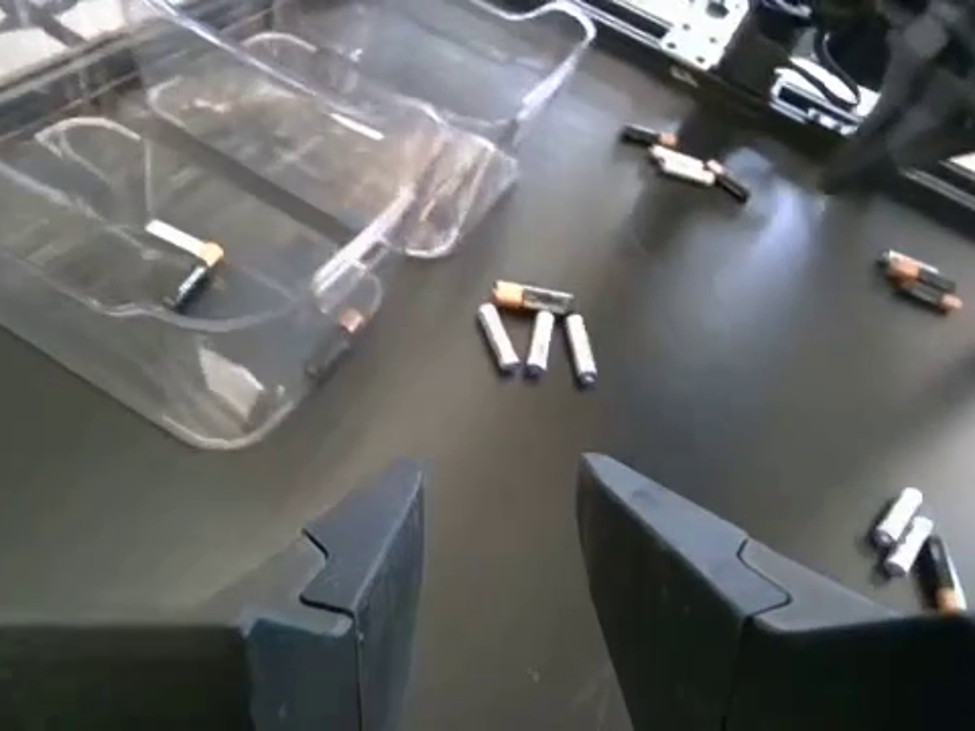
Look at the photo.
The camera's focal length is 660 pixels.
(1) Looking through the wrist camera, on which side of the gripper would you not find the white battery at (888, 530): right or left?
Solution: left
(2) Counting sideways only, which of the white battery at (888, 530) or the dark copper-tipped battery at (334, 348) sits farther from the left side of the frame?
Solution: the white battery
